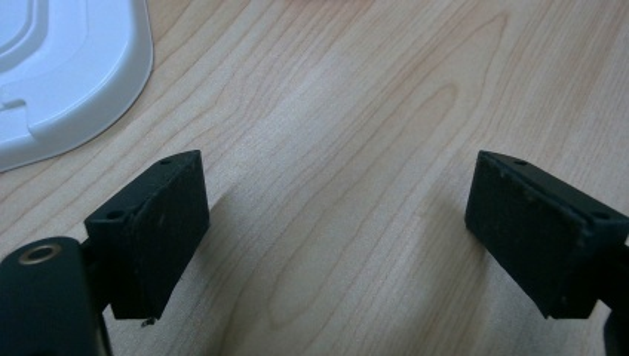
> Say which is nearer to the lens: the spot at pixel column 441, row 233 or the spot at pixel column 408, row 61.
A: the spot at pixel column 408, row 61 B: the spot at pixel column 441, row 233
B
> How far does the spot at pixel column 0, row 249 lie from the point of view of this shot?
A: 19.7 cm B: 9.5 cm C: 40.9 cm
B
> Does the spot at pixel column 40, row 141 lie farther from the camera than the spot at pixel column 347, row 51?
A: No B: Yes
A
> please estimate depth for the spot at pixel column 284, row 258
A: 4.9 cm B: 9.5 cm
B
> Is the spot at pixel column 89, row 147 more than 5 cm from where the picture was taken?
A: No B: Yes
B
> How distant is the spot at pixel column 347, row 51 from the spot at pixel column 408, row 61?
2.4 cm
> How far is it from the spot at pixel column 284, row 258 over to the spot at pixel column 89, row 147?
A: 31.8 cm B: 15.7 cm C: 64.4 cm D: 7.7 cm
D
> Let me check the distance from the spot at pixel column 0, row 249 to the spot at pixel column 441, row 233.
A: 8.9 cm B: 13.2 cm
B
